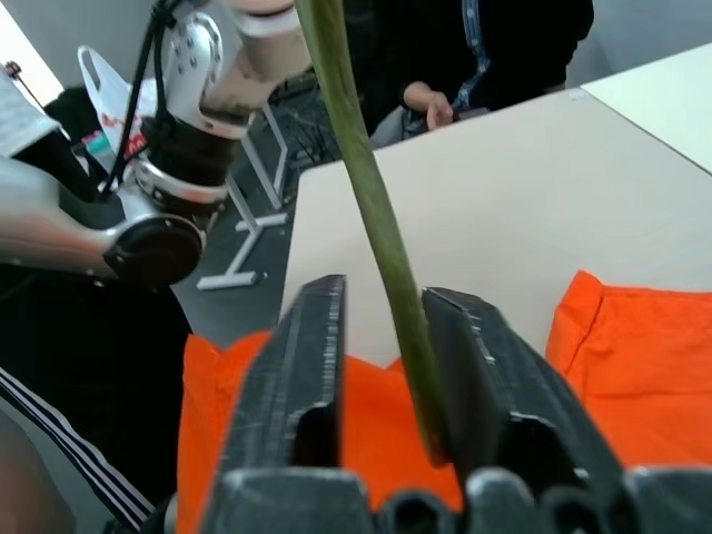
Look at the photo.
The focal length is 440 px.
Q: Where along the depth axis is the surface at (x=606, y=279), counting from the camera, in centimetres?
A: roughly 31.9 cm
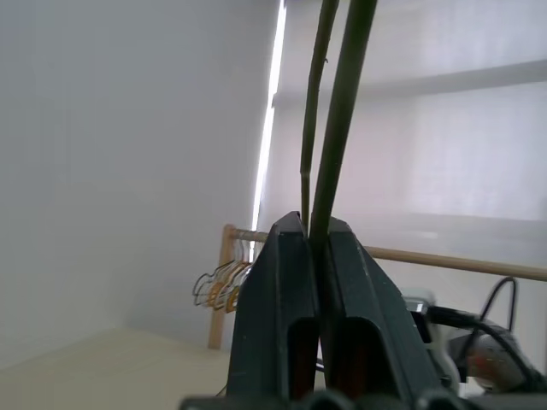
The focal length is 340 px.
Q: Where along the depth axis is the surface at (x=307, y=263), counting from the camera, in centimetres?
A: roughly 6.8 cm
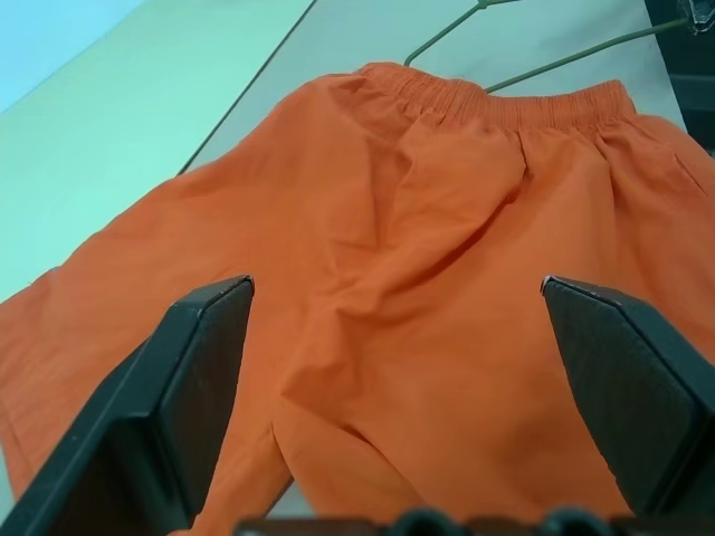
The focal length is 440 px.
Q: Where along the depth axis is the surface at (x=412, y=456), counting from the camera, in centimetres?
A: roughly 17.2 cm
